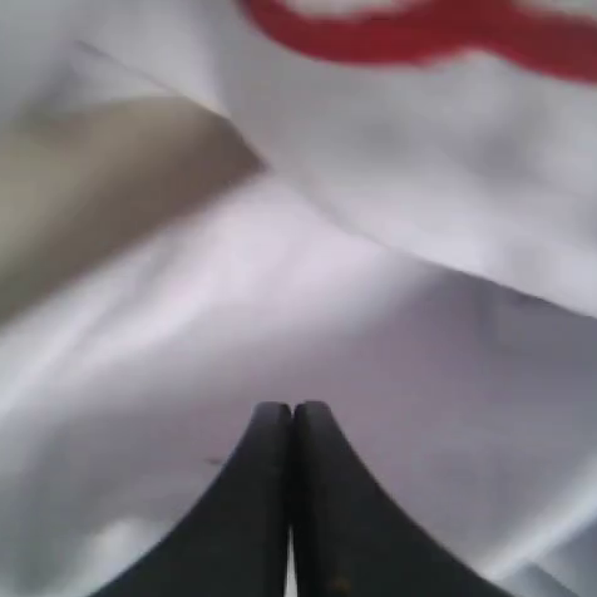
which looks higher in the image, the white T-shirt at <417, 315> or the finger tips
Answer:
The white T-shirt at <417, 315>.
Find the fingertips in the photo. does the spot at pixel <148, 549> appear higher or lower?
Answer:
Lower.
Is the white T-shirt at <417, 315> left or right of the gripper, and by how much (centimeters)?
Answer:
3.7 cm right.
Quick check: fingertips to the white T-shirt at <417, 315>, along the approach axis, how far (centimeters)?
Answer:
5.5 cm.
